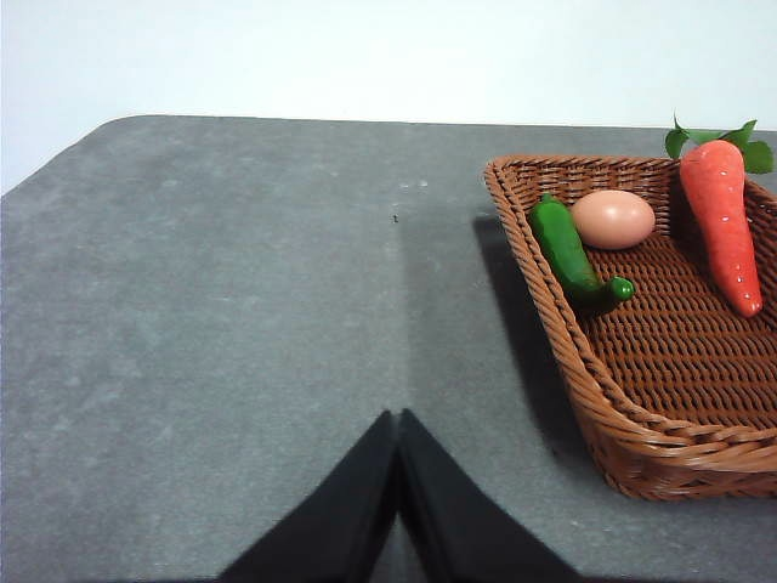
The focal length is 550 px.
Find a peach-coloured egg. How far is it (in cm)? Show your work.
Pixel: (612, 219)
Edge pixels: (612, 190), (612, 249)
Size in pixels = 249 - 190 = 59 px
True size ≈ 4.4 cm
Distance from the camera = focal length × true size / size in pixels = 550 × 4.4 / 59 = 41.0 cm
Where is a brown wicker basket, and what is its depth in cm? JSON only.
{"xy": [657, 401], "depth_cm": 28.4}
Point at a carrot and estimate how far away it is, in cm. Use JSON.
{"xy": [724, 219], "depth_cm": 37.2}
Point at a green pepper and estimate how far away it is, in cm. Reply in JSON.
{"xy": [568, 248], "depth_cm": 35.3}
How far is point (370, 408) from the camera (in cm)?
28.8
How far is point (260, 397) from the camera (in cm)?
29.2
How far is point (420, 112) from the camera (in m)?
0.707
